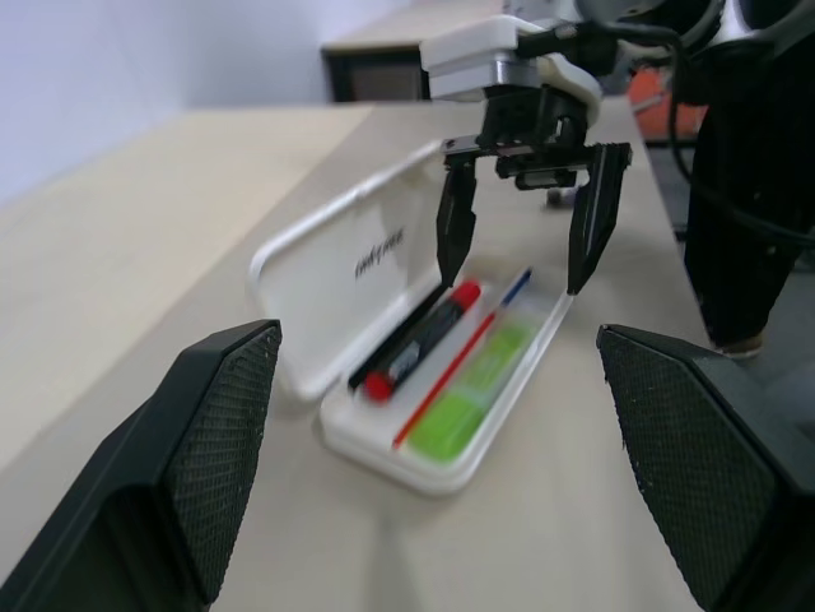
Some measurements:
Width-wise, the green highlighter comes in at 2.6 centimetres.
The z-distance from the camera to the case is 29.6 centimetres.
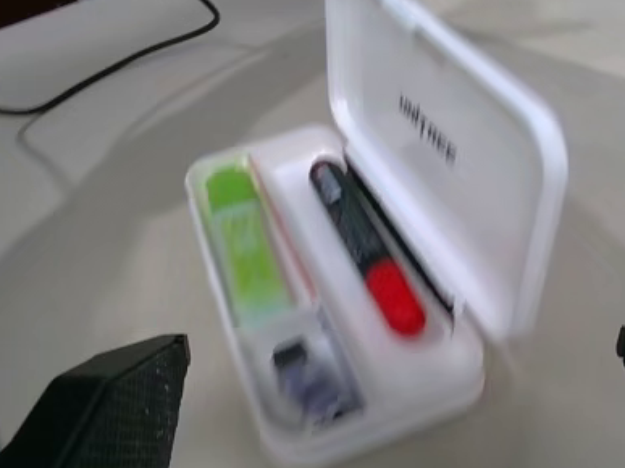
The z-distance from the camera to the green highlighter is 29.1 centimetres.
